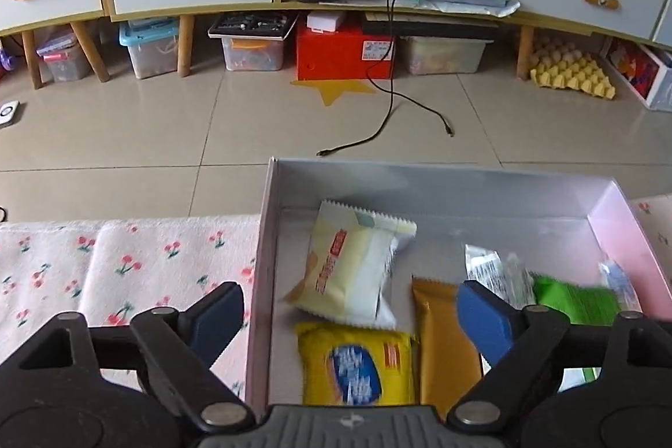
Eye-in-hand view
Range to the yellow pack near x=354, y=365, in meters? 0.192 meters
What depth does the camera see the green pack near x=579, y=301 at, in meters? 0.205 meters
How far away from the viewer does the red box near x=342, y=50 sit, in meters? 0.937 meters
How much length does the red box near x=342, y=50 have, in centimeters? 21.6 centimeters
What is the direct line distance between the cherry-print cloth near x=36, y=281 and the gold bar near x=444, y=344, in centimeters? 25.8 centimeters
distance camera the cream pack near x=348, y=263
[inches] 9.4 inches
